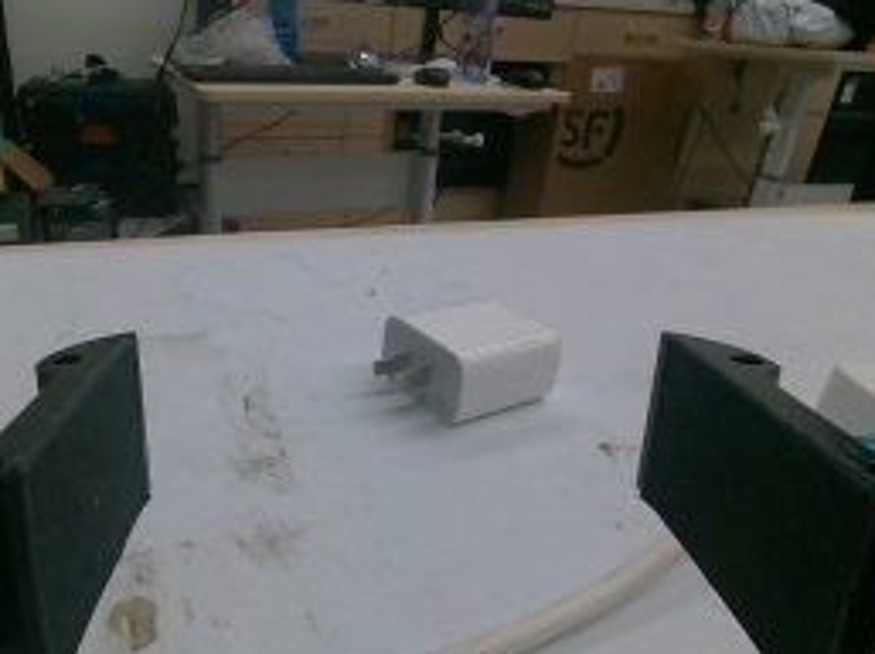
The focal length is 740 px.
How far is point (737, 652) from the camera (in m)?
0.179
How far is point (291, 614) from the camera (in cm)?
18.3
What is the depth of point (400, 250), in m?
0.439
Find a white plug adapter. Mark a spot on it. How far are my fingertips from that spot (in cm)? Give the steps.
Where the fingertips would meet: at (394, 423), depth ≈ 11.4 cm
White plug adapter: at (468, 352), depth ≈ 25.6 cm
Forward = object depth - fingertip depth = 25.6 - 11.4 = 14.2 cm
Right of the fingertips ≈ 3.8 cm
Down from the fingertips ≈ -1.5 cm
Distance = sqrt(forward^2 + right^2 + down^2) = sqrt(14.2^2 + 3.8^2 + (-1.5)^2) = 14.8 cm
